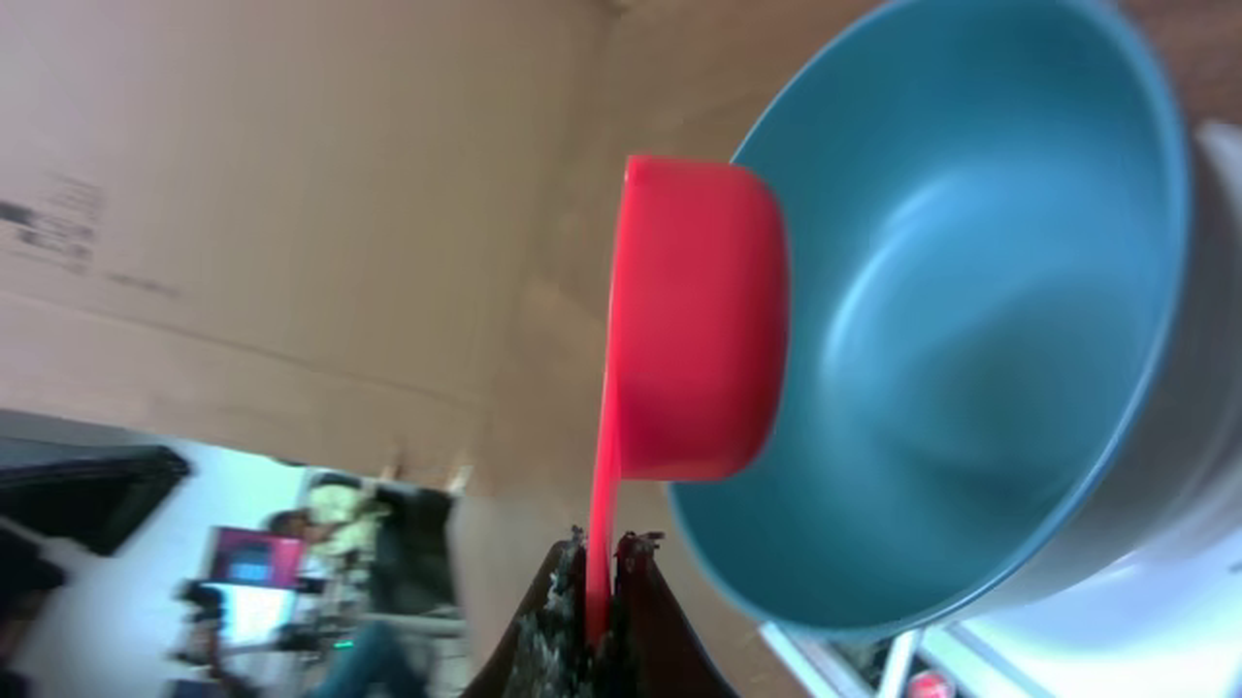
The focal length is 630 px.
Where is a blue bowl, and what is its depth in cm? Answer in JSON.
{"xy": [963, 148], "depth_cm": 19.5}
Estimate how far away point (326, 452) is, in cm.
94.2
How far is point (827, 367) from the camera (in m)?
0.244
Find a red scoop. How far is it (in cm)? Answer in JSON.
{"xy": [701, 258], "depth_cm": 9.8}
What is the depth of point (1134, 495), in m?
0.109
